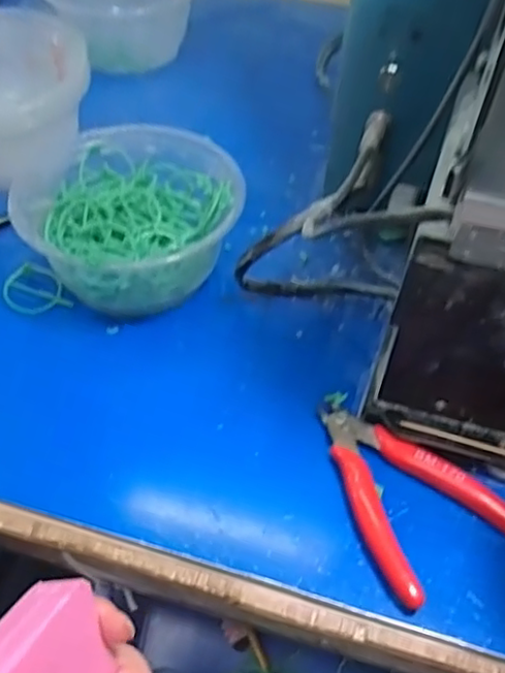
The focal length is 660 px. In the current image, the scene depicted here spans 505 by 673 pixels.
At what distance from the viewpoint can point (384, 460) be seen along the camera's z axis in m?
0.341

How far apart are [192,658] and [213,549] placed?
14.3 cm

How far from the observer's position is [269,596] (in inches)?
11.55

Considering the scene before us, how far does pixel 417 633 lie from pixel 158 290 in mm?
241

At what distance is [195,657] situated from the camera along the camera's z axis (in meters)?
0.399

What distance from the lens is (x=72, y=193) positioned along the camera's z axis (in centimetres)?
42.5

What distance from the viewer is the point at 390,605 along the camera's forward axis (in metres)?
0.289

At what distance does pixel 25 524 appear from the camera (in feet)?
1.029

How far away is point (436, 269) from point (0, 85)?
1.304 feet

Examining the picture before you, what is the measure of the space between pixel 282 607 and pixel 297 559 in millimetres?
24

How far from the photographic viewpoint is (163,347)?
40.2cm

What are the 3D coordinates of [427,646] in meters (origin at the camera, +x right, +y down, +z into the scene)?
(0.080, 0.142, 0.280)

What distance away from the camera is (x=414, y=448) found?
34.0 cm

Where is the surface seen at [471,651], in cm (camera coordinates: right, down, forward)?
(9.9, 14.3, 27.8)

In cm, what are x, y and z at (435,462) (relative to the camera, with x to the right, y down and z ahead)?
(9.3, 6.7, 33.4)

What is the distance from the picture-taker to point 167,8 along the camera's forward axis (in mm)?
626

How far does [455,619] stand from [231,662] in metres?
0.171
